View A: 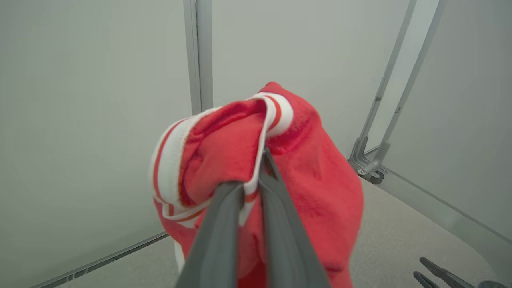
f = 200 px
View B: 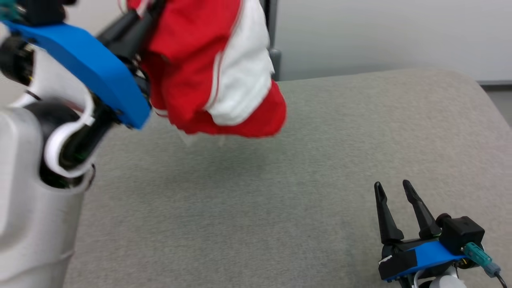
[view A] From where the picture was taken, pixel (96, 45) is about 31.1 cm away.
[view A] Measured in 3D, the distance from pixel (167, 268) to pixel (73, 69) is 41.2 cm.
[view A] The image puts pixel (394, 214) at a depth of 55.6 cm.
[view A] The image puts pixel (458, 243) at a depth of 47.6 cm.
